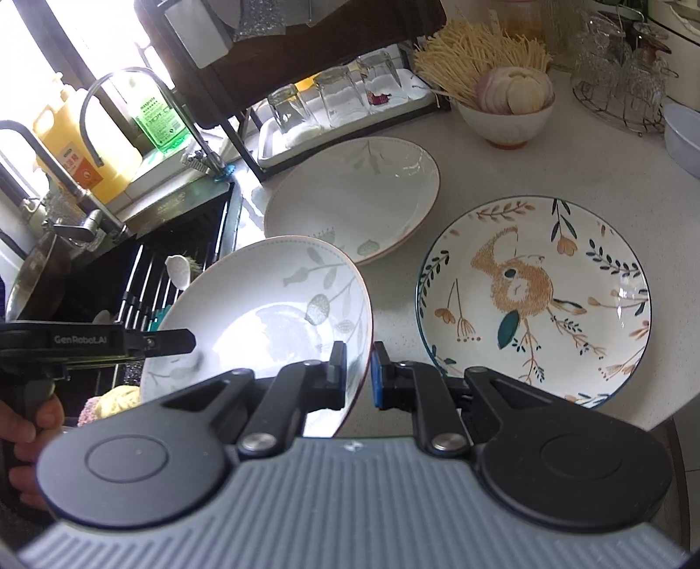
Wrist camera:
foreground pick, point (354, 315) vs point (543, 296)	point (354, 315)
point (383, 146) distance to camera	34.9 cm
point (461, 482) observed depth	4.4 cm
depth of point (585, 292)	20.5 cm
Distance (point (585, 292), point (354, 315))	18.5 cm
